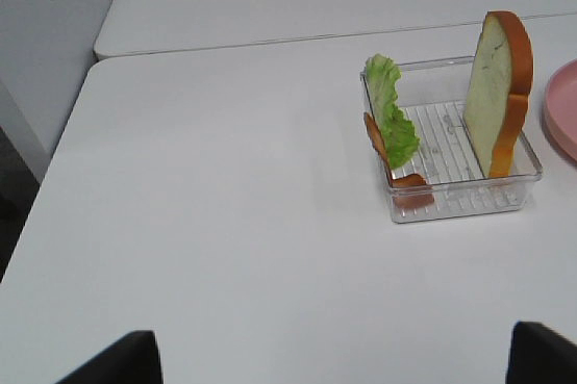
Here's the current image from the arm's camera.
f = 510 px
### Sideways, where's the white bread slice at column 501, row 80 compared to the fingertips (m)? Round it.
right: 0.15 m

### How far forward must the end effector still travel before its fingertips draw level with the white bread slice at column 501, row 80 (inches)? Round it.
14 in

